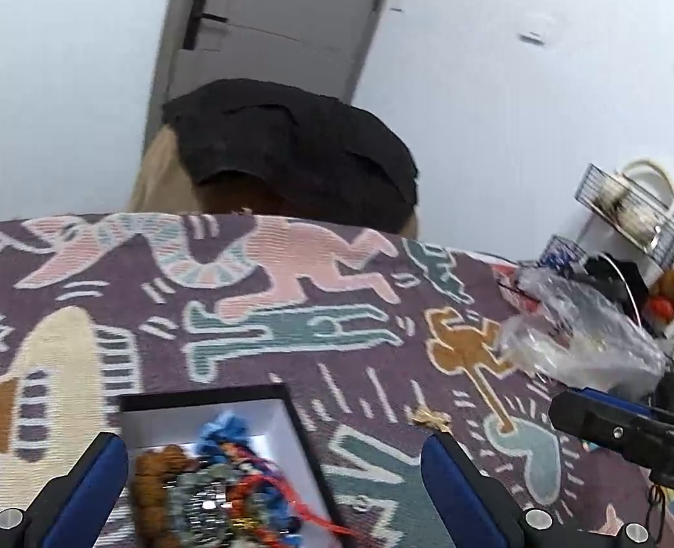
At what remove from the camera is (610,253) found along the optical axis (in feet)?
2.653

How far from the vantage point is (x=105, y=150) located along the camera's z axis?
1351 millimetres

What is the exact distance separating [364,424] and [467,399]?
13.3cm

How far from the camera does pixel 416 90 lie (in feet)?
4.566

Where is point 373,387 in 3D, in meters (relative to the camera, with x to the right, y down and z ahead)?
(0.034, 0.099, 0.341)

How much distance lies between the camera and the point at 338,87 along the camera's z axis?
1.684m

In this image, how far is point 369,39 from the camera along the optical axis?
1.586m

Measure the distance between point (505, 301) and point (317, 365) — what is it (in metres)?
0.396

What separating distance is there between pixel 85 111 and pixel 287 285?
1.364 m

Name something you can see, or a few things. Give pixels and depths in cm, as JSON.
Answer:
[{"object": "black jewelry box", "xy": [234, 496], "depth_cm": 18.2}]

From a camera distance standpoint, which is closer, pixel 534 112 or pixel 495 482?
pixel 495 482

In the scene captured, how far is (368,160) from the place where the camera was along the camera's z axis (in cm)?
68.8

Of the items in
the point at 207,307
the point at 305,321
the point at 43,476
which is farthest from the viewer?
the point at 305,321

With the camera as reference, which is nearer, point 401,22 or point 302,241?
point 302,241

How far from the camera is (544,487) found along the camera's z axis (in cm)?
30.4

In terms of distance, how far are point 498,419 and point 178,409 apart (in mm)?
314

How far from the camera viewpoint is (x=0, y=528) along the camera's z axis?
4.7cm

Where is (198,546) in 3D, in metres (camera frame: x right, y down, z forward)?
(-0.064, 0.133, 0.152)
